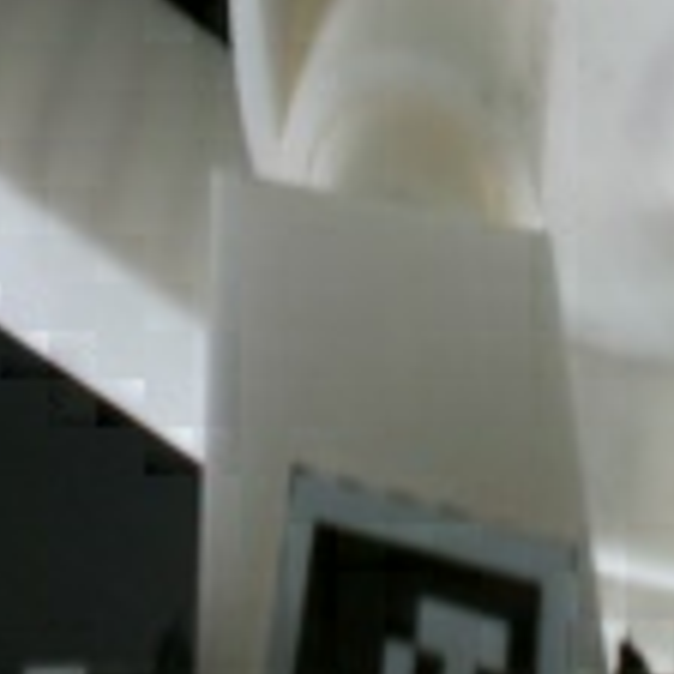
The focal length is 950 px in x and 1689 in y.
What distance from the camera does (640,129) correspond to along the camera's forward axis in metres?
0.127

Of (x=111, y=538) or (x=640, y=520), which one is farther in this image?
(x=111, y=538)

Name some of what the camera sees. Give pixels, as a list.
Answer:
- held leg (388, 556)

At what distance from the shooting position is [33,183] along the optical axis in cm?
13.1

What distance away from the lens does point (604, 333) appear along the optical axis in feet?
0.480

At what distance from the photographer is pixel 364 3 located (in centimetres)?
11.2

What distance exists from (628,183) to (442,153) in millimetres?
41

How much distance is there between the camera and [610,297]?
0.143 metres

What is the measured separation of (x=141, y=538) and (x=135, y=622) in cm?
2.7

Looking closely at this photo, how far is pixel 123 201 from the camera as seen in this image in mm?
135

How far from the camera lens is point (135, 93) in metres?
0.142

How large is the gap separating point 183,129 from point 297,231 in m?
0.062

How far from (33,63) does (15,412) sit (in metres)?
0.090

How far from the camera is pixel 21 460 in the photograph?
0.225 meters

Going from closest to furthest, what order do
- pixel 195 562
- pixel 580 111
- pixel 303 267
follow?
pixel 303 267 → pixel 580 111 → pixel 195 562

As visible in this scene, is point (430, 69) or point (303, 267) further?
point (430, 69)

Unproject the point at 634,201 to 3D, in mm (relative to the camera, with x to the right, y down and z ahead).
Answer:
(42, -11, 133)

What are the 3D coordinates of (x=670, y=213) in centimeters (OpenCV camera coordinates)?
(4.7, -1.0, 13.3)
